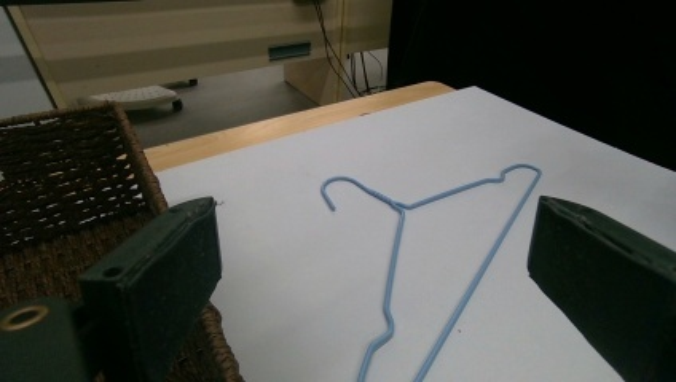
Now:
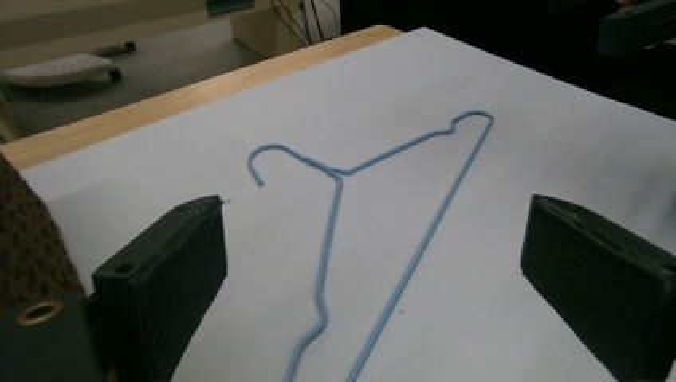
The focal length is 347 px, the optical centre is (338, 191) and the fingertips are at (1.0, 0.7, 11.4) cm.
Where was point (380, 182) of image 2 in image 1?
[438, 218]
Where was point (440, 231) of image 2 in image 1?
[494, 265]
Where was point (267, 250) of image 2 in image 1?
[339, 266]
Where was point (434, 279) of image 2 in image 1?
[489, 305]
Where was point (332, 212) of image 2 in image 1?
[396, 240]
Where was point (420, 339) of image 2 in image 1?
[477, 356]
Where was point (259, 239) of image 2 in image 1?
[331, 256]
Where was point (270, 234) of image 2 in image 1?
[341, 253]
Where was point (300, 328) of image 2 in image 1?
[370, 334]
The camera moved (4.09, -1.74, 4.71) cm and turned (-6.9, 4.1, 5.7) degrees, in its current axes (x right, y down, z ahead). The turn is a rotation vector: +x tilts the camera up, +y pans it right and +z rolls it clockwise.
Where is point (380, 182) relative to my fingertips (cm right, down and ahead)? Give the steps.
Match in image 1: (438, 218)
Lens distortion: small
With the camera's turn undone = (438, 218) rotated by (6.9, -4.1, -5.7) degrees = (412, 167)
Disparity in x = 412 - 380 = 32 px
Pixels from centre = 412 - 338 = 74 px
Depth = (focal length * move right - pixels from centre * move ahead) / disparity = (347 * 4.09 - 74 * 4.71) / 32 = (1419.23 - 348.54) / 32 = 1070.69 / 32 = 33.5 cm
Right of the camera = (x - centre x) * depth / focal length = (380 - 338) * 33.5 / 347 = 4.1 cm
Down from the camera = (y - centre y) * depth / focal length = (182 - 191) * 33.5 / 347 = -0.9 cm
Offset = (right, down, depth) - fingertips = (4.1, -0.9, 33.5) - (1.0, 0.7, 11.4) = (3.1, -1.6, 22.1) cm
Between the fingers? no
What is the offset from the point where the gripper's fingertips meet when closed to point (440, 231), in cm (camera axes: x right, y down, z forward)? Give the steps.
Match in image 1: (494, 265)
Lens distortion: small
With the camera's turn undone = (494, 265) rotated by (6.9, -4.1, -5.7) degrees = (467, 207)
Disparity in x = 467 - 440 = 27 px
Pixels from centre = 467 - 338 = 129 px
Depth = (focal length * move right - pixels from centre * move ahead) / disparity = (347 * 4.09 - 129 * 4.71) / 27 = (1419.23 - 607.59) / 27 = 811.64 / 27 = 30.1 cm
Right of the camera = (x - centre x) * depth / focal length = (440 - 338) * 30.1 / 347 = 8.8 cm
Down from the camera = (y - centre y) * depth / focal length = (231 - 191) * 30.1 / 347 = 3.5 cm
Offset = (right, down, depth) - fingertips = (8.8, 3.5, 30.1) - (1.0, 0.7, 11.4) = (7.8, 2.8, 18.7) cm
Between the fingers? no
